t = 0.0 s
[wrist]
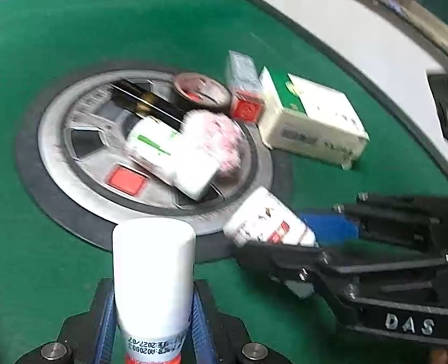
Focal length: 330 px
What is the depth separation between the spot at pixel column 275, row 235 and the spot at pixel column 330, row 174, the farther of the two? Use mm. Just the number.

134

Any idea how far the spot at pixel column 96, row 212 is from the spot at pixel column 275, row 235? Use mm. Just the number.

109

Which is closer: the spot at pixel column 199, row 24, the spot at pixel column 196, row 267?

spot at pixel column 196, row 267

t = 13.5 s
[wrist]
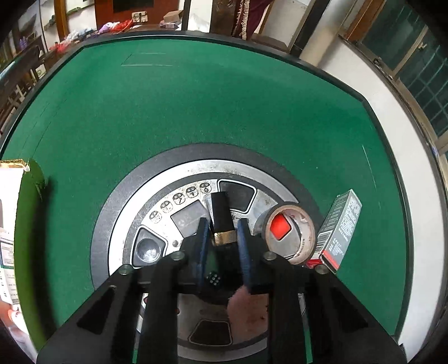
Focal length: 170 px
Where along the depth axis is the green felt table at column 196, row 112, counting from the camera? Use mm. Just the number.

192

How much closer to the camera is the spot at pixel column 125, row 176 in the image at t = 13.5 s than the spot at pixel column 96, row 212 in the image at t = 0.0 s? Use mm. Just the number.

49

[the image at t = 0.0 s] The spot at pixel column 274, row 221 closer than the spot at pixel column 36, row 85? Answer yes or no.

yes

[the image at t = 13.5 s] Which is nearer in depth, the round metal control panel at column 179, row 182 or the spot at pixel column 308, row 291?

spot at pixel column 308, row 291

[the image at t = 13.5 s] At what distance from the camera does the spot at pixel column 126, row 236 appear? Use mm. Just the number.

126

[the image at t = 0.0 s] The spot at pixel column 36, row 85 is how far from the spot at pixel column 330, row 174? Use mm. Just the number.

285

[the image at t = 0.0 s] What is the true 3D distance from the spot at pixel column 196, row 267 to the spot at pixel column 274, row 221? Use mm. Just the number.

57

